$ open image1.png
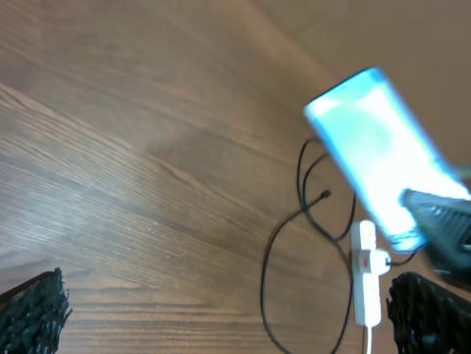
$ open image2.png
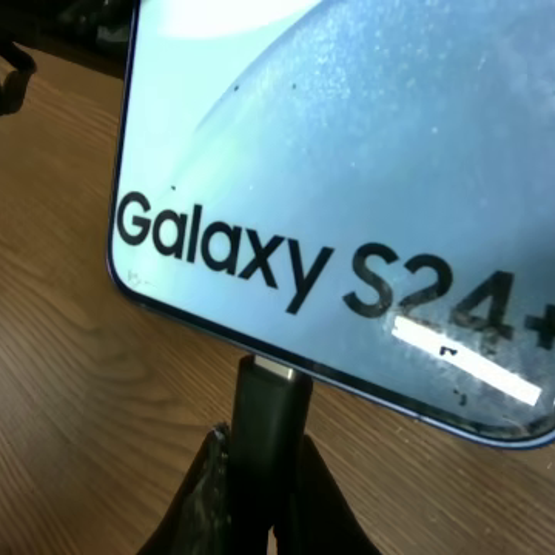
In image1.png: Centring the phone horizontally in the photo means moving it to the left.
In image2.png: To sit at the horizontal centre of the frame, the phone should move left.
